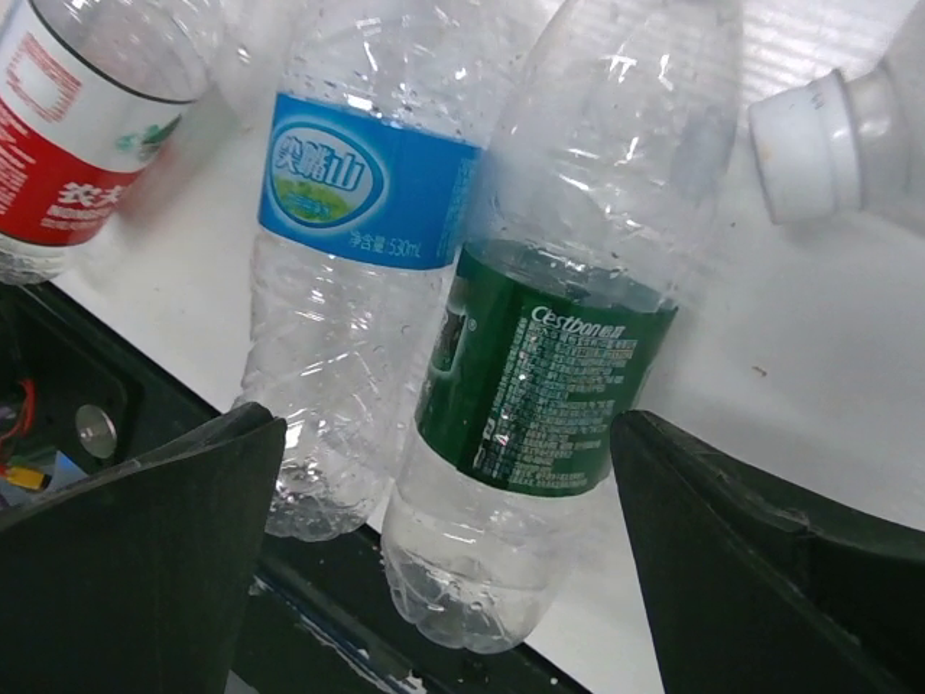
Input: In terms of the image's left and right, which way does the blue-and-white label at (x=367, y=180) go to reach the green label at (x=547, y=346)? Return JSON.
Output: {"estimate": "right"}
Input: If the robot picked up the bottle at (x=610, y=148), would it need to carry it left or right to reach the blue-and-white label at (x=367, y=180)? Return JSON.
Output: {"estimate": "left"}
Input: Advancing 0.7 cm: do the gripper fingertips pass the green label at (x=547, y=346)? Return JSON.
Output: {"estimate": false}
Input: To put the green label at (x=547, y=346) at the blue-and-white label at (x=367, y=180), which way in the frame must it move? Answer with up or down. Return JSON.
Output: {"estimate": "up"}
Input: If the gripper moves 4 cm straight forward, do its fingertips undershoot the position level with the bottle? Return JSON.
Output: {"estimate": true}
